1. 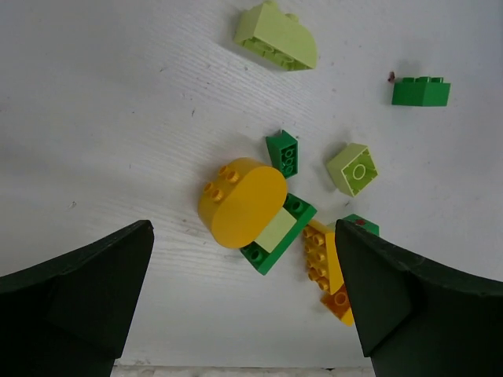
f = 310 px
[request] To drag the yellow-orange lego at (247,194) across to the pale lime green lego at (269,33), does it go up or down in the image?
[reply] up
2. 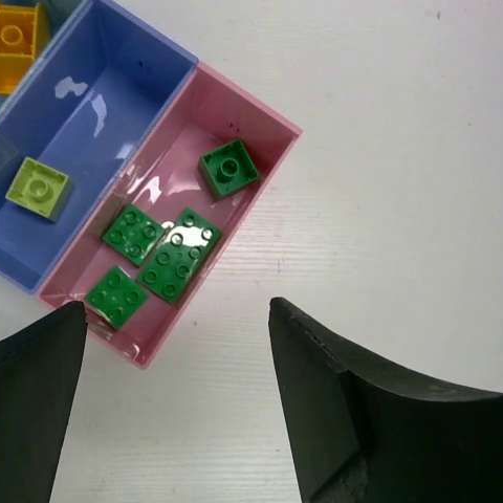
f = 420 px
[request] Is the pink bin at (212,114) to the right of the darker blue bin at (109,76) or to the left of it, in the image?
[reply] right
